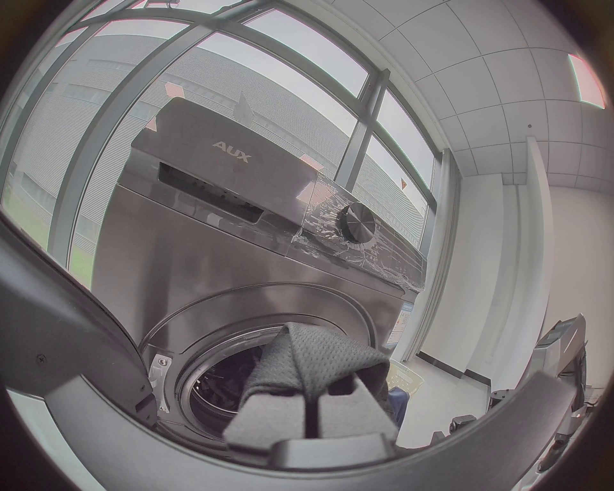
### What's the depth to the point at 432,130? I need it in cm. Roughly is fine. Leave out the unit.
162

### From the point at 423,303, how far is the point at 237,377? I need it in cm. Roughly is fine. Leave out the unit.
186

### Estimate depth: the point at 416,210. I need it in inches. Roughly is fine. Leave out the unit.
68

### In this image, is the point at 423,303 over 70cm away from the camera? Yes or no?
yes

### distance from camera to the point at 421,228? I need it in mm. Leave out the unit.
1826

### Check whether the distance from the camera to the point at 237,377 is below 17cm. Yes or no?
no

